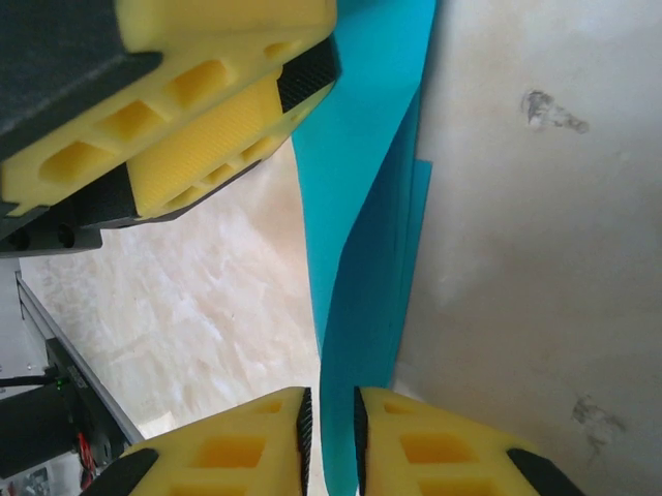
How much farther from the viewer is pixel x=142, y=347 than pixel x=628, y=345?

17 centimeters

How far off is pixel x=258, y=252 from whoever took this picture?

14 centimeters

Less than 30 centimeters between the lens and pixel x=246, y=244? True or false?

true

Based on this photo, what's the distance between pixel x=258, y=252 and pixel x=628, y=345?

10 centimeters

